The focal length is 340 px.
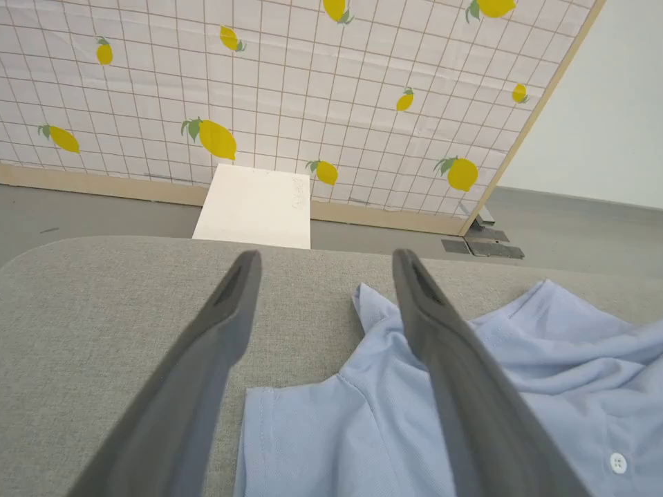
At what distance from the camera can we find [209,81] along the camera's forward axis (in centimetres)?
60.8

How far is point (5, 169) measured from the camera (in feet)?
2.270

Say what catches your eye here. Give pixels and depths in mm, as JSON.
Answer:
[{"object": "white box", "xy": [255, 207], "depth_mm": 665}, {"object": "lemon-patterned partition", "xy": [259, 90], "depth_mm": 627}]

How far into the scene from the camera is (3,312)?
234 mm

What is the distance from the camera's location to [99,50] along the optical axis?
551mm

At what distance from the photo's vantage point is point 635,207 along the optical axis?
116.7cm

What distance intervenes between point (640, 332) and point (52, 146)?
3.213 ft

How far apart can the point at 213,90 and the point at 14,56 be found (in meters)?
0.355

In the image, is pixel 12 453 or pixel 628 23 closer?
pixel 12 453

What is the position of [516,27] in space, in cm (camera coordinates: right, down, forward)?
(31.9, -38.2, 58.2)

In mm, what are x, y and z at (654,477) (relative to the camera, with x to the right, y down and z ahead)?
(221, 157, 234)

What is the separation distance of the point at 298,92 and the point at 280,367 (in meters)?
0.551

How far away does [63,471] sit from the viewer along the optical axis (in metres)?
0.174

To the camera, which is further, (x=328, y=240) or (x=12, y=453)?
(x=328, y=240)

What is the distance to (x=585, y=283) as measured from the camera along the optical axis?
0.383 meters

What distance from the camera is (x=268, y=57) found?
1.926 ft

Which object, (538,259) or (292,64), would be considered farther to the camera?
(538,259)

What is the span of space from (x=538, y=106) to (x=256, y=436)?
2.550ft
